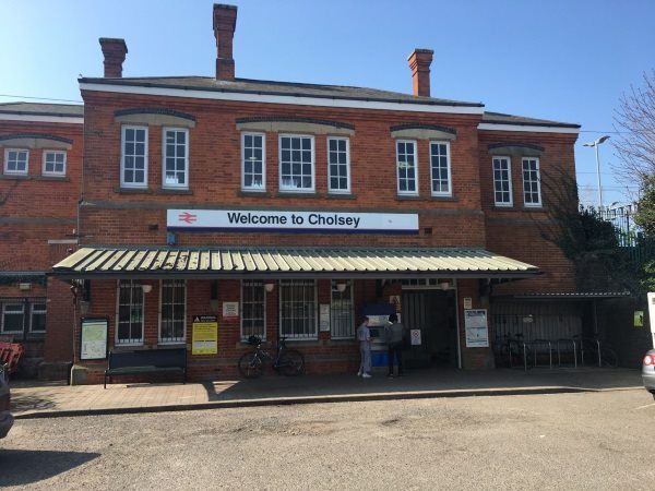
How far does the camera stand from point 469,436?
7746mm

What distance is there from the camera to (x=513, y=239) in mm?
17062

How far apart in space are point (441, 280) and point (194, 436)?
29.4ft

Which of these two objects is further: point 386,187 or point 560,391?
point 386,187

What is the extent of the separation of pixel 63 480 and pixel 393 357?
29.0ft

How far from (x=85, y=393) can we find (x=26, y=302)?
706 cm

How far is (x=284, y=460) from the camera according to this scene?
21.8 feet

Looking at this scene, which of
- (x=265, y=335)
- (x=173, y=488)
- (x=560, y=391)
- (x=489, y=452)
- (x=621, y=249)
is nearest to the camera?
(x=173, y=488)

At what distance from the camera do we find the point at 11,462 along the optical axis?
6.88 meters

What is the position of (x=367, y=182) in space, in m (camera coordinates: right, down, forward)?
(1.07, -1.68, 15.09)

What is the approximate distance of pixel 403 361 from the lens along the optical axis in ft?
49.6

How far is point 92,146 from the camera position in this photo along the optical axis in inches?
539

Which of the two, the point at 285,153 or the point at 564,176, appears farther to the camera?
the point at 564,176

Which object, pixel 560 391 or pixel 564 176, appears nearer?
pixel 560 391

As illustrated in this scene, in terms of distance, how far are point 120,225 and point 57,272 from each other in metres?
2.88

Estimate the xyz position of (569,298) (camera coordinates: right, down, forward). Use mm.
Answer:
(6583, 1441, 15352)

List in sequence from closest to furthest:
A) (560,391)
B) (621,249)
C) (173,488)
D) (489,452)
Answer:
(173,488)
(489,452)
(560,391)
(621,249)

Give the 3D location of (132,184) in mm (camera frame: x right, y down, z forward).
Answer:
(-4819, -1498, 13945)

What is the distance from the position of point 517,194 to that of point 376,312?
21.6ft

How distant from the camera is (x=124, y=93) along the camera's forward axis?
13891 mm

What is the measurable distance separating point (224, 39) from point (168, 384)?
996 centimetres

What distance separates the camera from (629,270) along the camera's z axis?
1723 centimetres

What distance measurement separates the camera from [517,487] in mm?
5609
